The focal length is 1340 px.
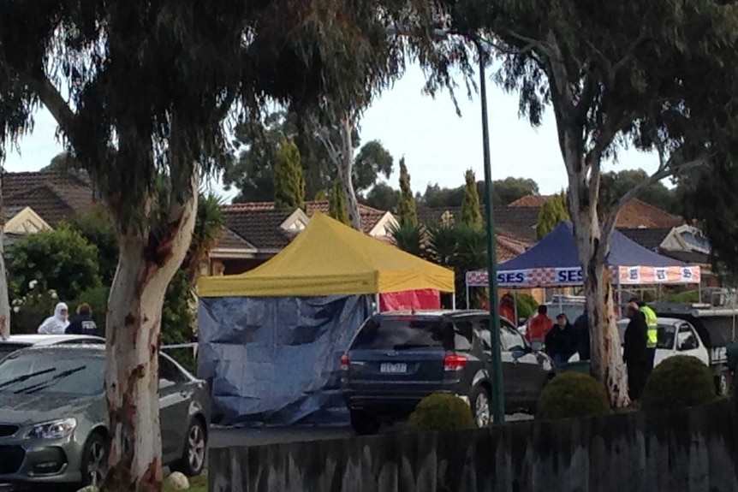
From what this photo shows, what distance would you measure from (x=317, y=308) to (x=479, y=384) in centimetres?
310

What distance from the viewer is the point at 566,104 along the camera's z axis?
74.9 ft

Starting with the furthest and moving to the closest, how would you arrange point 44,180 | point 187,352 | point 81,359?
point 44,180 → point 187,352 → point 81,359

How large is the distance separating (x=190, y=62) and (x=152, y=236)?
1.82 m

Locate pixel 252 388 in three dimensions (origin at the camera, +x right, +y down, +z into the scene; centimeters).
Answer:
(-181, 220, 2064)

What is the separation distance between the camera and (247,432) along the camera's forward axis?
65.0 feet

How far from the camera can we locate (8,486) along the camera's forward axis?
13117 millimetres

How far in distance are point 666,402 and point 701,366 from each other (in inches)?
33.5

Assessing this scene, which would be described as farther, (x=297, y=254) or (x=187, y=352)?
(x=187, y=352)

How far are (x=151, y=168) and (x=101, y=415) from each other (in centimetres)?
321

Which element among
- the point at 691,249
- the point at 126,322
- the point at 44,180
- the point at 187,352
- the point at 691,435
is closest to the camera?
the point at 691,435

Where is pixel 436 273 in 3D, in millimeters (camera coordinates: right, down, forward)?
(1058, 431, 21016)

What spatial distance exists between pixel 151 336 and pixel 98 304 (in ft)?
53.6

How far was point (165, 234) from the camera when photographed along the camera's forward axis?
1203 centimetres

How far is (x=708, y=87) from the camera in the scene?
68.4 feet

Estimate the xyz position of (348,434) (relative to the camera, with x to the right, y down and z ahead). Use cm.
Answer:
(-30, 268, 1903)

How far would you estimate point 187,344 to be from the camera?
26500 millimetres

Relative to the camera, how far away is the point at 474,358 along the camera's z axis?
60.2 feet

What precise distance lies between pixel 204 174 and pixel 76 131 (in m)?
1.17

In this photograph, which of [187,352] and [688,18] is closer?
[688,18]

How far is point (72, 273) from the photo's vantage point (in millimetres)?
30922

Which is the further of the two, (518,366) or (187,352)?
(187,352)

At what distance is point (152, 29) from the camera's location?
438 inches
